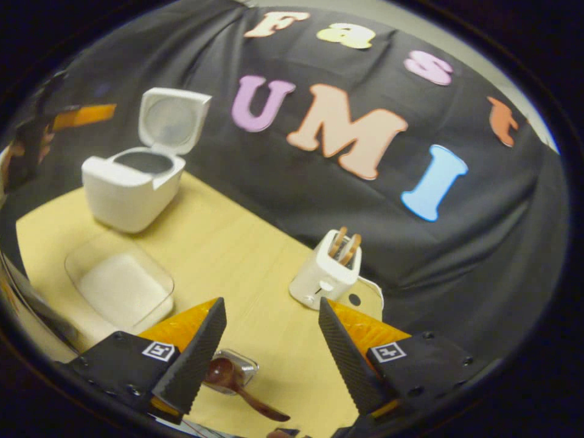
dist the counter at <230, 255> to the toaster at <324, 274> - 27.8 cm
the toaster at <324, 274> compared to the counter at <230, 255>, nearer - The toaster
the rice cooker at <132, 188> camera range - 30.9 cm
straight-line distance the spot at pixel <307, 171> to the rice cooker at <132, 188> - 58.1 cm
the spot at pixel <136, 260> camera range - 33.4 cm
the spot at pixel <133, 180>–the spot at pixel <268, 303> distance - 46.8 cm
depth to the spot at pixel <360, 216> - 70.1 cm
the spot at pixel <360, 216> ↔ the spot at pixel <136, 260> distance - 72.6 cm
